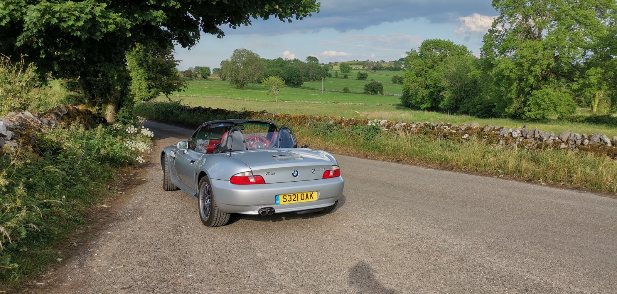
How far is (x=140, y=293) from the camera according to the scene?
3.46 metres

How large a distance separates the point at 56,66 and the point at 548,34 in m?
41.8

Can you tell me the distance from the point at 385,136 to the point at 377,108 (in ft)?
197

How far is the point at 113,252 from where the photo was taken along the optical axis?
445 centimetres

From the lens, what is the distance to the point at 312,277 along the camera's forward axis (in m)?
3.76

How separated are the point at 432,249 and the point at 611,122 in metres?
44.6

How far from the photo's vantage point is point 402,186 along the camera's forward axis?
8039 millimetres

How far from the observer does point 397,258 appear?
4211 millimetres

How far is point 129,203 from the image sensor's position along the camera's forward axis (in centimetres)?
673

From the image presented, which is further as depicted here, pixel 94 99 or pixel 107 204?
pixel 94 99

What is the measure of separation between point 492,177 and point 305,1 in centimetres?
1202

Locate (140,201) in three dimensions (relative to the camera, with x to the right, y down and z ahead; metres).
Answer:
(-2.94, 0.95, 6.84)

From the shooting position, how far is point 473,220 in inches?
225

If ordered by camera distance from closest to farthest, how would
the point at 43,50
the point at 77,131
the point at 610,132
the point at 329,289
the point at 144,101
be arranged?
the point at 329,289
the point at 77,131
the point at 43,50
the point at 610,132
the point at 144,101

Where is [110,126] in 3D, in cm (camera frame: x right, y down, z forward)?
(-681, -72, 1346)

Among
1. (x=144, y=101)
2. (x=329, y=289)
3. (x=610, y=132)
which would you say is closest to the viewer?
(x=329, y=289)

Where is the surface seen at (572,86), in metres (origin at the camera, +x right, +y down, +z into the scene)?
(25.64, -5.87, 38.09)

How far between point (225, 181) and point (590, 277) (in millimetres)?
4027

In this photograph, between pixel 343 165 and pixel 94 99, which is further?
pixel 94 99

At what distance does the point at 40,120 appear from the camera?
859 centimetres

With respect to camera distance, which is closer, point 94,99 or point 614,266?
point 614,266

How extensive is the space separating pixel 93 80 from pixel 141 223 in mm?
11675

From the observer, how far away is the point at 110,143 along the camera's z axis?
1055 cm
